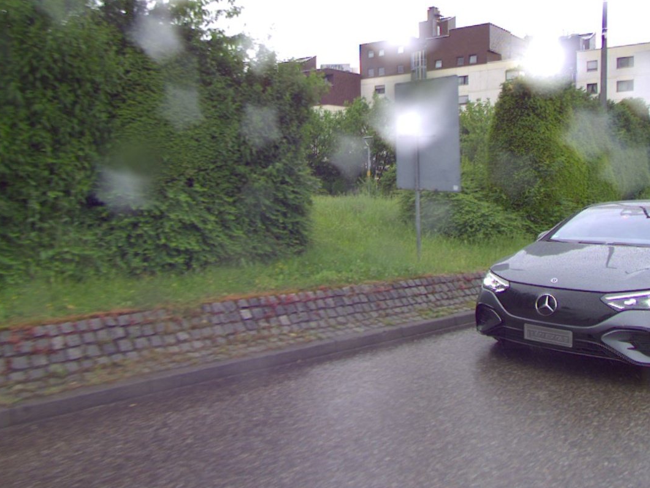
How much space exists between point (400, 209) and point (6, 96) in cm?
922

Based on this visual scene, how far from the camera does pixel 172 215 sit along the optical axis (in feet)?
23.0

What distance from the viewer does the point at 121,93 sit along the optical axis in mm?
6992

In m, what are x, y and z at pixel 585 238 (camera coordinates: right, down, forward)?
(2.72, -0.07, 6.56)

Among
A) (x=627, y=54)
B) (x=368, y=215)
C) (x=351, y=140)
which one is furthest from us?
(x=627, y=54)

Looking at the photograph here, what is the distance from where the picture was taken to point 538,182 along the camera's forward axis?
12000 millimetres

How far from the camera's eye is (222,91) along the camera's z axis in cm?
799

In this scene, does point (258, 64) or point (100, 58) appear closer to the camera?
point (100, 58)

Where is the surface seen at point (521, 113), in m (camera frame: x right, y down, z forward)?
(3.96, -2.55, 12.39)

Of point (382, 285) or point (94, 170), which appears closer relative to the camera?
point (94, 170)

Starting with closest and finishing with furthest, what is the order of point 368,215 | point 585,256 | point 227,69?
point 585,256 → point 227,69 → point 368,215

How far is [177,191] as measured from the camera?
727cm

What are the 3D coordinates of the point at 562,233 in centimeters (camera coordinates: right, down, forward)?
(264, -12, 698)

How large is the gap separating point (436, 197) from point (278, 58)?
17.1 ft

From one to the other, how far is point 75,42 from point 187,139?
1681mm

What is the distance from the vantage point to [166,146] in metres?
7.20

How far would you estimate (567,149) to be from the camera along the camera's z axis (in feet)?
41.7

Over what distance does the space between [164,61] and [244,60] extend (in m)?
1.40

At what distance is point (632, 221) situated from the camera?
8.14 meters

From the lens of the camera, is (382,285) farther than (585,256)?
Yes

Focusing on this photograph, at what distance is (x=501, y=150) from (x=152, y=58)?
25.2ft

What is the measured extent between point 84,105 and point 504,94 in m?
8.95

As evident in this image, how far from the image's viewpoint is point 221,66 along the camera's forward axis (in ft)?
26.8
